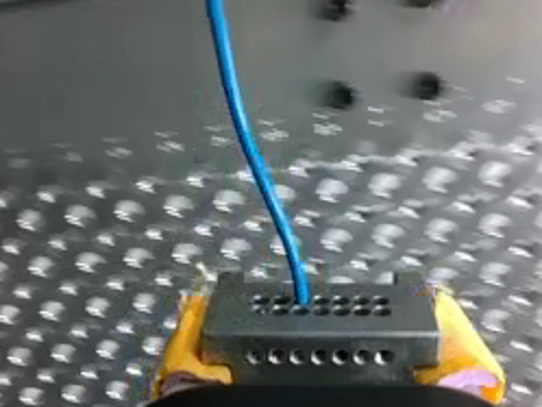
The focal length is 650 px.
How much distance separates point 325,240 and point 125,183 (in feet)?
0.263

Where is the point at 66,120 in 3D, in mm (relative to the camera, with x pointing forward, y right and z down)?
(252, -76, -31)

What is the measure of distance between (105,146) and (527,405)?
19.8 cm

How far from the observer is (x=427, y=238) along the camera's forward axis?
246 mm

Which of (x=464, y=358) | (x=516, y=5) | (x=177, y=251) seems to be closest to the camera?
(x=464, y=358)

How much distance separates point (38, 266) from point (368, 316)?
0.196 m

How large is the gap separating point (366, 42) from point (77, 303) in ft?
0.515

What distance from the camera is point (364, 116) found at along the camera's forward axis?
9.26 inches

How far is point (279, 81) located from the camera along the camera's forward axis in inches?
9.29

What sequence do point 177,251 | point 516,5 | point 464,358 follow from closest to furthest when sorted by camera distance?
point 464,358, point 516,5, point 177,251

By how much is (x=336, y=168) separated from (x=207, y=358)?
5.55 inches

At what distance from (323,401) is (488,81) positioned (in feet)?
0.568

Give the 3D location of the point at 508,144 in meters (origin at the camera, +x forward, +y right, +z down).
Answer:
(0.231, 0.085, -0.021)

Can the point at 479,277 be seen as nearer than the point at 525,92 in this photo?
No

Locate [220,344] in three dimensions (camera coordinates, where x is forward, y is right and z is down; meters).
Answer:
(0.111, -0.009, 0.024)

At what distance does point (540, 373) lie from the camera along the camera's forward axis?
0.256 metres

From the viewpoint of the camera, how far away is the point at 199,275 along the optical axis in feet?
0.867

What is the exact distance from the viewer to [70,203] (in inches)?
10.34

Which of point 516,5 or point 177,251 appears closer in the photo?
point 516,5

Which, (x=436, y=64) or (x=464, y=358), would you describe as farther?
(x=436, y=64)

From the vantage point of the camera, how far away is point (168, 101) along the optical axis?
0.802 ft

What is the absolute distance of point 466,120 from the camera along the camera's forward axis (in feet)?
0.756

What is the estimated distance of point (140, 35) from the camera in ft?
0.783
